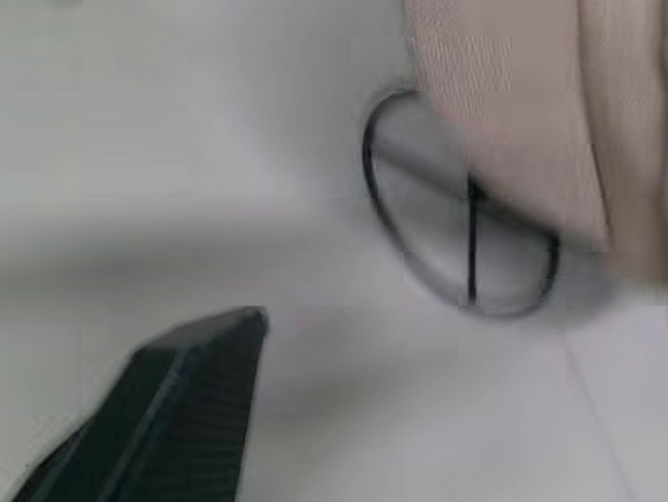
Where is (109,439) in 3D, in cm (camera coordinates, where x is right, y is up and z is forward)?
(-2.2, -1.8, 6.6)

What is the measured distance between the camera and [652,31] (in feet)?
0.509

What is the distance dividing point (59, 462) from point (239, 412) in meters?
0.028

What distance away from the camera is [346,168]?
0.970ft

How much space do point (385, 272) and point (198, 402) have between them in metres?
0.211

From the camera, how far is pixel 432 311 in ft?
0.947

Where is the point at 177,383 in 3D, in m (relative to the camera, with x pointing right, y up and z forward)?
(-0.016, -0.014, 0.071)

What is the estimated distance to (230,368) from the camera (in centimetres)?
8.5

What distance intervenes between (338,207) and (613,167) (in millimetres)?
133

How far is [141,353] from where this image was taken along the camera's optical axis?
78 mm

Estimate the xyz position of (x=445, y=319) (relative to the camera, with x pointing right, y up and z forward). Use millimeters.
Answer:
(50, -30, 291)

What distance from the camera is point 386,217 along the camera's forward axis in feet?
0.975

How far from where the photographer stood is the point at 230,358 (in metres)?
0.085

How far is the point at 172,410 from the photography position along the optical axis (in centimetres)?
6.9

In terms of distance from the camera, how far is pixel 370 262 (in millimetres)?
280
